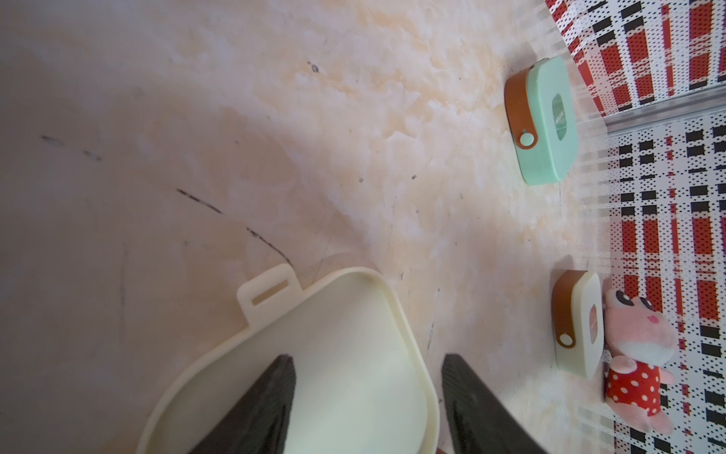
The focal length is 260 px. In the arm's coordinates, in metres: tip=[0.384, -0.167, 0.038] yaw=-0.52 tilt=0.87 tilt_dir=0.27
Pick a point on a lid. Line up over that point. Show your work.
Lid: at (345, 353)
Where the gripper would land: (334, 351)
Offset right in the image ≈ 0.007 m
Offset up in the image ≈ -0.002 m
Image right, in the arm's axes = (cos(yaw), sin(yaw)) = (cos(-0.52), sin(-0.52)) = (0.868, -0.497)
Image up, in the arm's axes = (-sin(yaw), cos(yaw)) = (0.497, 0.868)
Move = offset right × image right + offset up × image up = 0.007 × (0.868, -0.497) + (-0.002) × (0.497, 0.868) = (0.005, -0.005) m
Target = tip + move = (0.384, -0.167) + (0.005, -0.005) = (0.389, -0.172) m
Length of the move = √(0.005² + (-0.005)²) = 0.007 m
Already lined up (within 0.02 m)? 0.007 < 0.02, so yes
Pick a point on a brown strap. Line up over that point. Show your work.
Brown strap: at (517, 102)
Where the gripper would land: (334, 351)
Offset right in the image ≈ 0.181 m
Offset up in the image ≈ 0.166 m
Image right, in the arm's axes = (cos(yaw), sin(yaw)) = (cos(-0.52), sin(-0.52)) = (0.868, -0.497)
Image up, in the arm's axes = (-sin(yaw), cos(yaw)) = (0.497, 0.868)
Move = offset right × image right + offset up × image up = 0.181 × (0.868, -0.497) + 0.166 × (0.497, 0.868) = (0.240, 0.054) m
Target = tip + move = (0.384, -0.167) + (0.240, 0.054) = (0.624, -0.113) m
Length of the move = √(0.240² + 0.054²) = 0.246 m
Already lined up (within 0.02 m)? 0.246 ≥ 0.02, so no
